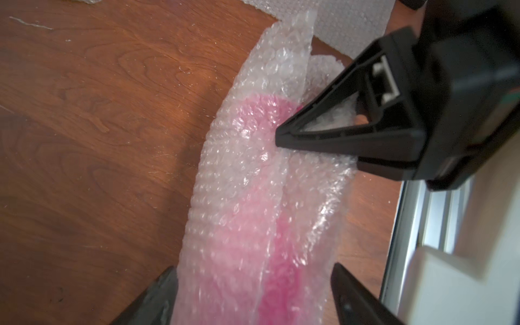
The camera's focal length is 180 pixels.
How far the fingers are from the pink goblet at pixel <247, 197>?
~4.4 centimetres
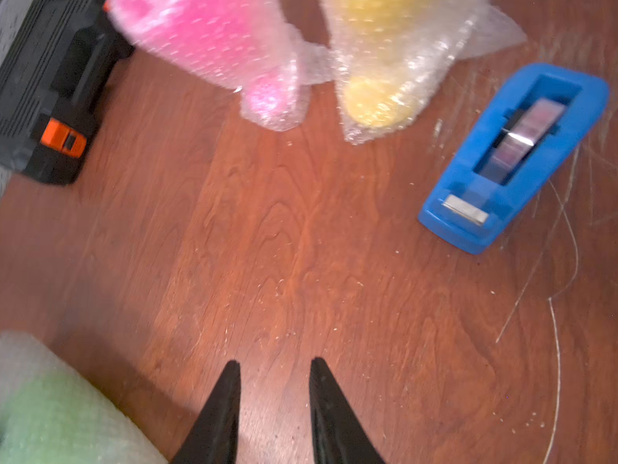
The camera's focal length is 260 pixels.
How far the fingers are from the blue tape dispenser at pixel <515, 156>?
~19.1 centimetres
